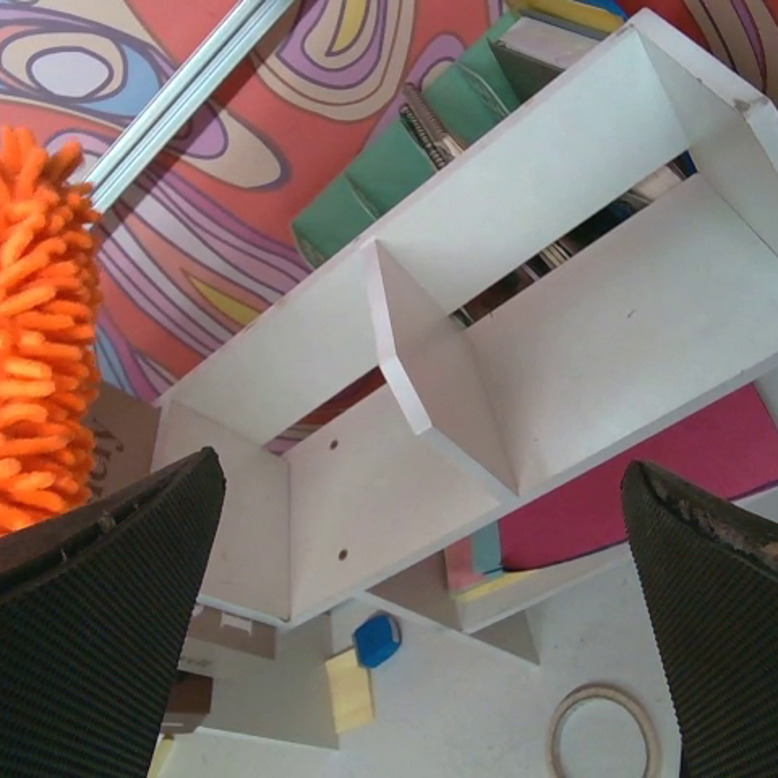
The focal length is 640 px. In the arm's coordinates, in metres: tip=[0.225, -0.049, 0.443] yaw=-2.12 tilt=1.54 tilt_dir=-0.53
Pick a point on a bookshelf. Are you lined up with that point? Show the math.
Bookshelf: pixel (715, 292)
Where the gripper would land, going straight down: (697, 660)
Gap right in the picture ≈ 0.057 m
Gap up in the picture ≈ 0.184 m
Picture right, in the arm's axes = (cos(yaw), sin(yaw)) = (cos(-2.12), sin(-2.12)) = (-0.522, -0.853)
Picture up, in the arm's axes = (-sin(yaw), cos(yaw)) = (0.853, -0.522)
Move = gap right × picture right + gap up × picture up = 0.057 × (-0.522, -0.853) + 0.184 × (0.853, -0.522) = (0.127, -0.145) m
Target = tip + move = (0.225, -0.049) + (0.127, -0.145) = (0.352, -0.194) m
Distance to move = √(0.127² + (-0.145)²) = 0.193 m
Lined up (within 0.02 m)? 0.193 ≥ 0.02, so no
